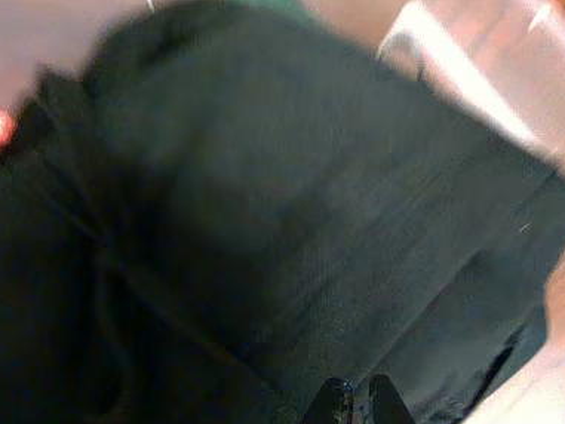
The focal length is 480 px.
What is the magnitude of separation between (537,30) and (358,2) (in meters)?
0.13

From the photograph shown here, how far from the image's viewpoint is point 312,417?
0.08 metres

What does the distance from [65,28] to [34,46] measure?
0.02 metres

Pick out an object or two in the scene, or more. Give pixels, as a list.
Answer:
- black garment [285,217]

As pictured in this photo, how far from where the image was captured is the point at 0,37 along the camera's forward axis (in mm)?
282

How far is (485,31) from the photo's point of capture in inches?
12.68

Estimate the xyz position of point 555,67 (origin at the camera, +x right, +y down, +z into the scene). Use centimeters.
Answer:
(19.2, -10.3, 32.0)

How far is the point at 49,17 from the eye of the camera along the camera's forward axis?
11.37 inches

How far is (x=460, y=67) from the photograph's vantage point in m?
0.31

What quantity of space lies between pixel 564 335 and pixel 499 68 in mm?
179

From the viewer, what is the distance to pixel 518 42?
0.32 metres

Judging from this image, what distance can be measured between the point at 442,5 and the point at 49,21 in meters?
0.24

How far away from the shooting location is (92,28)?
288 millimetres

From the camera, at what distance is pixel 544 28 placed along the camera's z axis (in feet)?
1.08

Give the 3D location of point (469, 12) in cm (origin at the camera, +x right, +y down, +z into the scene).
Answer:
(13.0, -13.9, 32.6)
